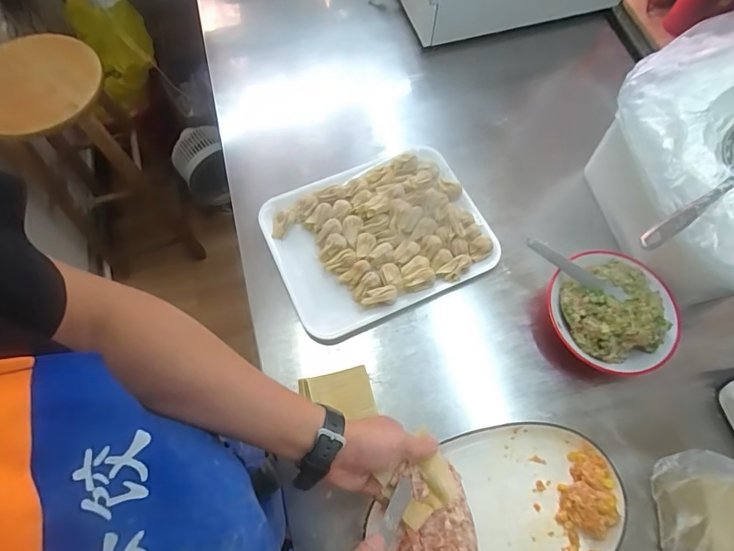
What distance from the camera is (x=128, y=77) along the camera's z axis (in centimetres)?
126.3

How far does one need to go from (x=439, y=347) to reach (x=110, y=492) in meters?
0.459

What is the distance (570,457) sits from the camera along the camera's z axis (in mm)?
573

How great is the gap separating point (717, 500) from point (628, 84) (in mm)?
503

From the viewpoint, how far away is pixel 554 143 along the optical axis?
0.789 m

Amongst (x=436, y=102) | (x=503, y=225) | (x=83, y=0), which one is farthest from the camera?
(x=83, y=0)

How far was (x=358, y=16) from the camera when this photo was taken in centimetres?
95.3

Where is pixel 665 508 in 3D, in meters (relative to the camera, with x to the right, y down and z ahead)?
(0.365, 0.285, 0.546)

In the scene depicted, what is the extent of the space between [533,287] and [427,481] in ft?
1.144

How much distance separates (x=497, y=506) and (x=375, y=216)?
43.4 centimetres

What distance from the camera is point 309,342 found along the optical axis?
648mm

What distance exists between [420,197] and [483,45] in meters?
0.397

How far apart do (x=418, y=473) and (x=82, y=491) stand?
31.6 cm

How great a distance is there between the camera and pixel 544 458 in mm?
574

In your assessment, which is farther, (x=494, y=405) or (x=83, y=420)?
(x=494, y=405)

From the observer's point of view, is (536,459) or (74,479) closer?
(74,479)

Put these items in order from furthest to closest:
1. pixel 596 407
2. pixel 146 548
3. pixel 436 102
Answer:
1. pixel 436 102
2. pixel 596 407
3. pixel 146 548

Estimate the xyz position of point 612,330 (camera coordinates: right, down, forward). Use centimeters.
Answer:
(30.9, 7.0, 56.3)

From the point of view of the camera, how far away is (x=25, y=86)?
0.954m

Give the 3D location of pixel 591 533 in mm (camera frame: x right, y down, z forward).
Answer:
(262, 300, 520)

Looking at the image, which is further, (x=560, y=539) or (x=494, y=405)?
(x=494, y=405)

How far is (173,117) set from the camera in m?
1.409

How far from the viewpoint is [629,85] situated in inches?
23.44
